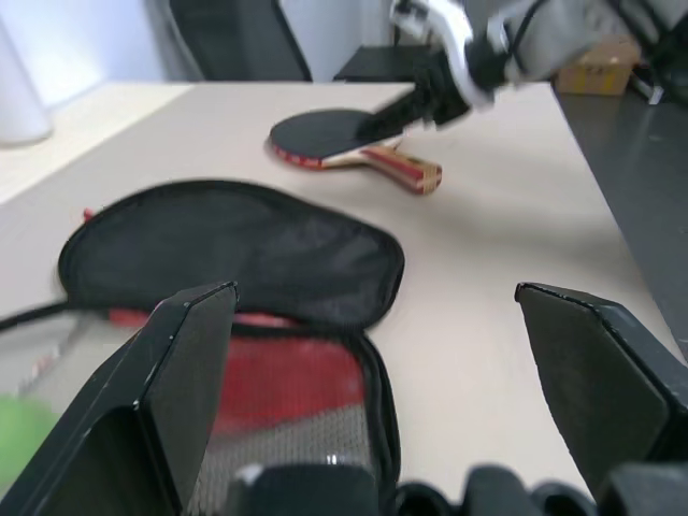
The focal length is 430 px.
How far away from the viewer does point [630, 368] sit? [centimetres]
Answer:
6.5 cm
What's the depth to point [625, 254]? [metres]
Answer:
0.323 m
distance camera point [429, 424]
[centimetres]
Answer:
21.6 cm
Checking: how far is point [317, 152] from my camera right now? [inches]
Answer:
17.6 in
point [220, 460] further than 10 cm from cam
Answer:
yes
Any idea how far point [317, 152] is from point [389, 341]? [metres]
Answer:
0.255 m
